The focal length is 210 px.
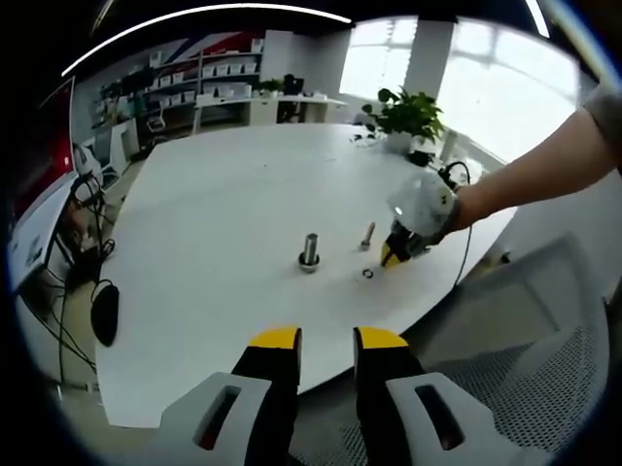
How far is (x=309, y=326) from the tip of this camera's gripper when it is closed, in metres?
0.16

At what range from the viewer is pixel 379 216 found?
488 mm

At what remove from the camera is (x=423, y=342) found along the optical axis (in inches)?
10.41

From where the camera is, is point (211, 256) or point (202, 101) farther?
point (202, 101)

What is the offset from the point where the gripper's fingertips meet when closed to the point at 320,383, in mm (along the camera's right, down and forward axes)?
(-3, 132, 85)

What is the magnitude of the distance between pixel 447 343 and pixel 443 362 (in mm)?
37

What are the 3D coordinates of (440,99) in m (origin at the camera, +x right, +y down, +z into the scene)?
(1.756, -2.085, 2.237)

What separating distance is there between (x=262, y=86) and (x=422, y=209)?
3492mm

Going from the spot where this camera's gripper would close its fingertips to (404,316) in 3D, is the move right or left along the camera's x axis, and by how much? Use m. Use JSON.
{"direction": "right", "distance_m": 0.131}

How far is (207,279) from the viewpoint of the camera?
0.29 m

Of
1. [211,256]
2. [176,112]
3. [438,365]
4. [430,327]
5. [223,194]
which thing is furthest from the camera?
[176,112]

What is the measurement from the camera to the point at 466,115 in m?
2.02

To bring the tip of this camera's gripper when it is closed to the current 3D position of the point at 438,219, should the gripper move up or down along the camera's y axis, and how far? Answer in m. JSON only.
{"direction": "up", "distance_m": 0.070}

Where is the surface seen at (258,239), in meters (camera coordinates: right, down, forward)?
(-0.125, 0.004, 0.375)

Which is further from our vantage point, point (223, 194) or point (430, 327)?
point (223, 194)

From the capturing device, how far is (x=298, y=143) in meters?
0.83

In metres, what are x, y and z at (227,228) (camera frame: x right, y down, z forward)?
(-0.195, -0.017, 0.383)

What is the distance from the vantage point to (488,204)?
224mm

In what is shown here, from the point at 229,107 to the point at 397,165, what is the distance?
4.59 metres

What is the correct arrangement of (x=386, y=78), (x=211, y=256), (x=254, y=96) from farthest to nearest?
(x=386, y=78) > (x=254, y=96) > (x=211, y=256)

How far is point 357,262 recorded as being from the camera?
369 mm

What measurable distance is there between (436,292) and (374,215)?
0.778 ft

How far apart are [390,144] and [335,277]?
88.2cm

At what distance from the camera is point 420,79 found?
7.658ft

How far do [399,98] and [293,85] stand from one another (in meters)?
3.10

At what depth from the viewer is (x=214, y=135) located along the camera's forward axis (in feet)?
2.78
